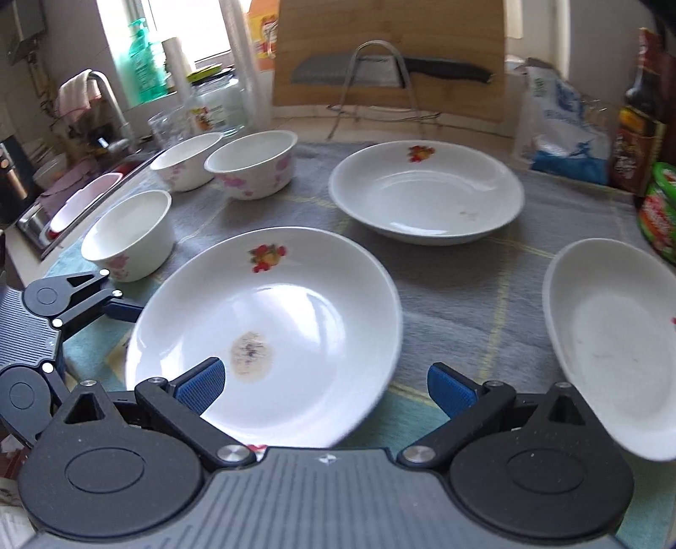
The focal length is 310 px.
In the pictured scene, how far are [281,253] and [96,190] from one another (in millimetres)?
635

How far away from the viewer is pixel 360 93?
0.38 meters

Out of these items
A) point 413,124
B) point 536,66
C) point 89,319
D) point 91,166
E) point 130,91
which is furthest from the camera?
point 91,166

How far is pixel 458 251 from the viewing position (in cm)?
24.1

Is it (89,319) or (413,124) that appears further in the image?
(413,124)

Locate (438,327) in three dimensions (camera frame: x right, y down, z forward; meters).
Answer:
(0.073, 0.028, 0.196)

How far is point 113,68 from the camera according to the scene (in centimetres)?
59.0

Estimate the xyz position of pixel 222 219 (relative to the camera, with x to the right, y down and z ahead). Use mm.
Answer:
(-111, -70, 324)

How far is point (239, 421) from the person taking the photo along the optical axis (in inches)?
6.42

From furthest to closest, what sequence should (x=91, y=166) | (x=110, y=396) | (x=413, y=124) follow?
(x=91, y=166)
(x=413, y=124)
(x=110, y=396)

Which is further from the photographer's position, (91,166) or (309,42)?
(91,166)

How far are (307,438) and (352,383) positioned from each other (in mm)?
39

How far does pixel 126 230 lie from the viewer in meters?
0.30

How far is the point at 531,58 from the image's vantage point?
0.897 ft

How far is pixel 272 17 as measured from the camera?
1.320 ft

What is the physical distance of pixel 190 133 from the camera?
506mm

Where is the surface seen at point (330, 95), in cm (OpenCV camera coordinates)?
(0.6, -27.1, 39.8)

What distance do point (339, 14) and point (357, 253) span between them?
390 millimetres

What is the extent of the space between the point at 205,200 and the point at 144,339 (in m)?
0.23

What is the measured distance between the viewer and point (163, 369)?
18.6 cm

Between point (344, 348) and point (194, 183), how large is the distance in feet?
1.01

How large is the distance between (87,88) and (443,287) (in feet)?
2.88
